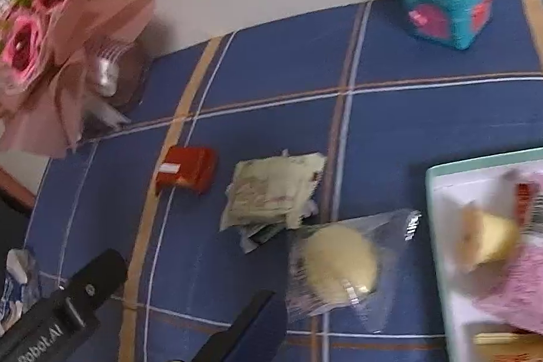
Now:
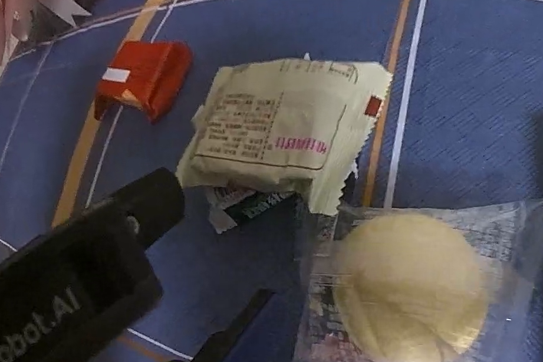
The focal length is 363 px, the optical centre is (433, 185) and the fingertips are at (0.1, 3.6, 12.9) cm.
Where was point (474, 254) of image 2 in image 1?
[367, 245]
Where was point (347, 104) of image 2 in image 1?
[302, 177]
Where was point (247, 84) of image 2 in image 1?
[253, 171]
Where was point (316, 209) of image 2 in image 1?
[290, 227]
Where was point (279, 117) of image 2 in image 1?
[270, 187]
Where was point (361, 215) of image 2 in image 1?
[312, 228]
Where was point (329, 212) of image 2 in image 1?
[296, 227]
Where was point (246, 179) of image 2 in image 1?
[259, 218]
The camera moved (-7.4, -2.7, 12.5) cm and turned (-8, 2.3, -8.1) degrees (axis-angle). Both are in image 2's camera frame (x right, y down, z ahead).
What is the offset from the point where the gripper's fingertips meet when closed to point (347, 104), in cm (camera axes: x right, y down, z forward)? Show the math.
Match in image 1: (302, 177)
Lens distortion: too large to triangulate
Depth by eye ≈ 12.7 cm
Right of the camera = (x - centre x) · depth / focal length = (347 - 433) · 12.7 / 363 = -3.0 cm
Down from the camera = (y - centre y) · depth / focal length = (104 - 185) · 12.7 / 363 = -2.8 cm
Offset = (right, down, depth) - fingertips = (-3.0, -2.8, 12.7) - (0.1, 3.6, 12.9) = (-3.1, -6.4, -0.2) cm
If I closed now, would that point be between the fingertips? no
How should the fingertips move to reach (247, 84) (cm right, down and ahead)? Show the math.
Match in image 1: (253, 171)
Lens distortion: too large to triangulate
Depth by eye ≈ 12.7 cm
Right of the camera ≈ -7.4 cm
Down from the camera ≈ -4.0 cm
Offset = (right, down, depth) - fingertips = (-7.4, -4.0, 12.7) - (0.1, 3.6, 12.9) = (-7.5, -7.6, -0.2) cm
If I closed now, would that point be between the fingertips? no
